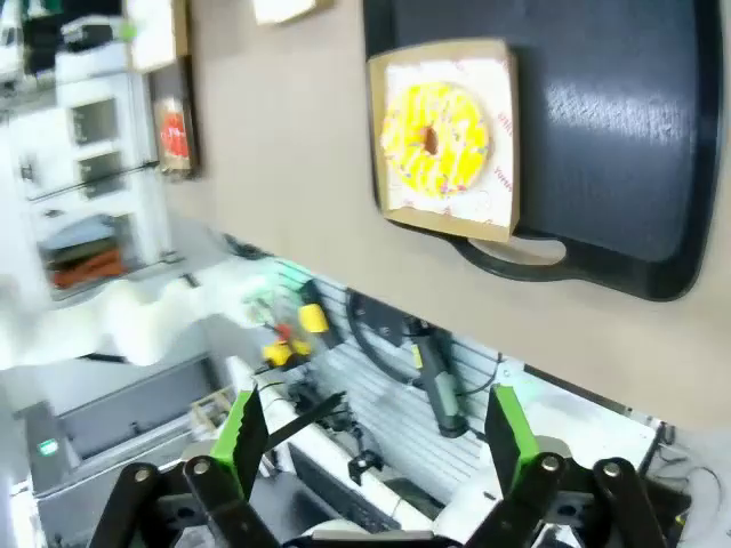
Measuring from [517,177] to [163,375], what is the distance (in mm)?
4762

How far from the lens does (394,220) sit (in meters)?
0.366

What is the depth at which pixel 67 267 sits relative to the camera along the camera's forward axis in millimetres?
3150

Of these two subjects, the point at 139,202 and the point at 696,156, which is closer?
the point at 696,156

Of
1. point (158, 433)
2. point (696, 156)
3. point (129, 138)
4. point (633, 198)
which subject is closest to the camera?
point (696, 156)

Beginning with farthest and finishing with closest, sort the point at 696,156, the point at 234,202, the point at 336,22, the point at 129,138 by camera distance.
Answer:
the point at 129,138, the point at 234,202, the point at 336,22, the point at 696,156

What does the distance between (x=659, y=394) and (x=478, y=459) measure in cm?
43.8

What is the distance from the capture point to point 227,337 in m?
3.594

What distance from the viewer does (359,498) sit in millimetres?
918

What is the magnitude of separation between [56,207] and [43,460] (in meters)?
2.433

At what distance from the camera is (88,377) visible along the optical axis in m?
3.595

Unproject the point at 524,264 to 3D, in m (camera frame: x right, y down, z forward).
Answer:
(0.113, -0.014, 0.290)

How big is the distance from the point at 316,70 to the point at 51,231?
156.09 inches

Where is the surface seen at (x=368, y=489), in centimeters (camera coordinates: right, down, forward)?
(-0.6, 47.0, 87.1)

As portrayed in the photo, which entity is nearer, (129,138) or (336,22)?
(336,22)

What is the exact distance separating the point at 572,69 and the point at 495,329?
0.771ft

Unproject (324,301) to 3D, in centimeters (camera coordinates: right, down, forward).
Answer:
(-9.4, 3.7, 83.9)

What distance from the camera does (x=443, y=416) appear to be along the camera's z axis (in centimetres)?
61.6

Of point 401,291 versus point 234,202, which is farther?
point 234,202

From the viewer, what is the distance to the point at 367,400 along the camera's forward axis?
84.7cm

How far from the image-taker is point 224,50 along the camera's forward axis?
0.545m

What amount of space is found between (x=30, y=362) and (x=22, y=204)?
3.565 meters

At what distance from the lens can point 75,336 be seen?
2.175 feet
